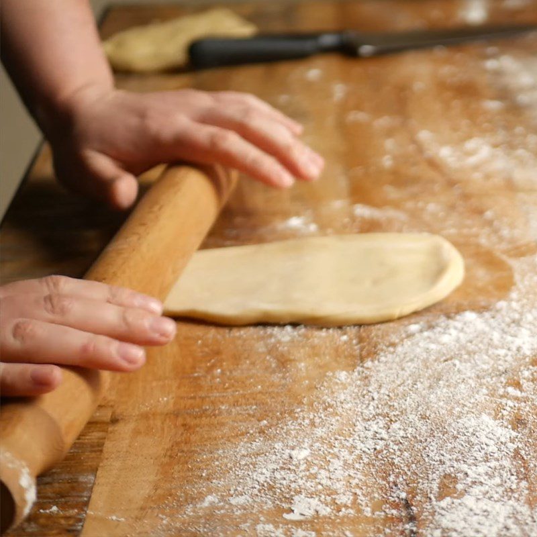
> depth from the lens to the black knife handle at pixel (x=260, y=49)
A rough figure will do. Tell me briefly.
About 89 cm from the camera.
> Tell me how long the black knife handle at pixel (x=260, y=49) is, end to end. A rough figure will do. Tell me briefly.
Around 13 cm, longest side.
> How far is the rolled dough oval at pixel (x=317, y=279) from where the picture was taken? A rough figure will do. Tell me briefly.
Around 63 cm.
